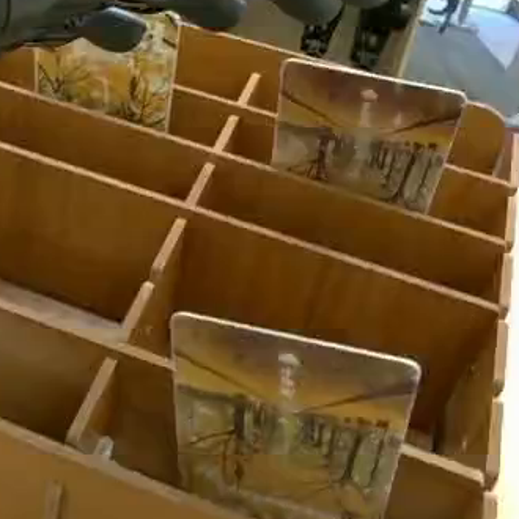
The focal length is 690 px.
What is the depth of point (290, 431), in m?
0.154
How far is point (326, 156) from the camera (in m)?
0.210
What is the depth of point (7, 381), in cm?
18.7
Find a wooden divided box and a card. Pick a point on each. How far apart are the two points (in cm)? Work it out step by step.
Wooden divided box: at (41, 225), depth ~ 22.1 cm
Card: at (291, 404), depth ~ 14.8 cm
Difference across the image ~ 8.0 cm
Depth difference = 22.1 - 14.8 = 7.3 cm
Distance = sqrt(difference across the image**2 + depth difference**2) = sqrt(8.0**2 + 7.3**2) = 10.8 cm
